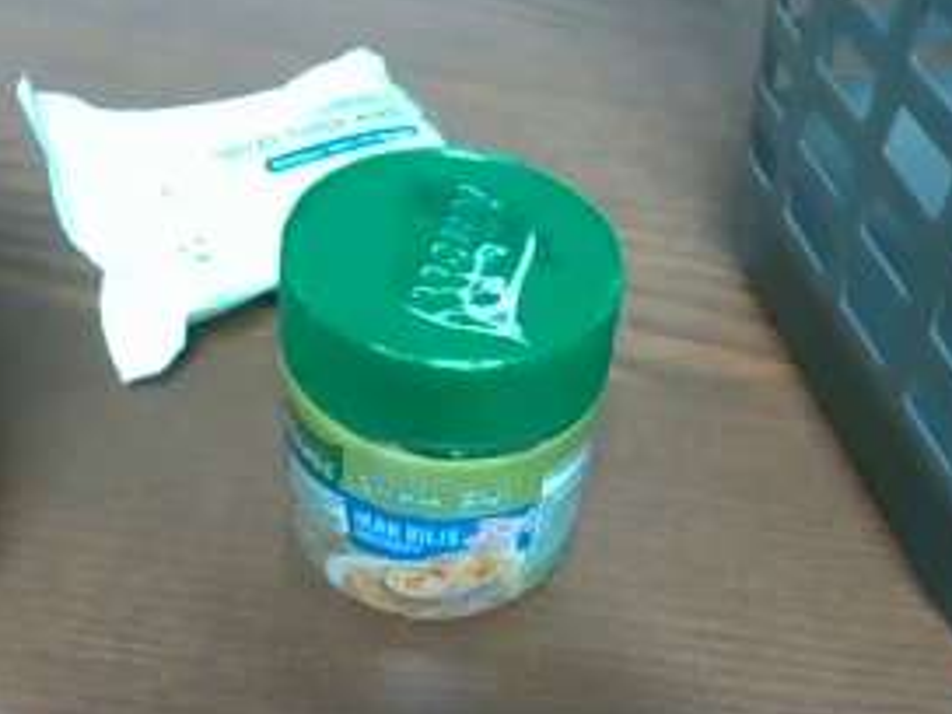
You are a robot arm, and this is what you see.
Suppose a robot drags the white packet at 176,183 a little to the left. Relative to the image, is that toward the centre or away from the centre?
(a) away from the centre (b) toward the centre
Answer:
(a)
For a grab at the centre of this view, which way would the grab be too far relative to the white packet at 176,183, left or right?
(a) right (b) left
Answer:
(a)
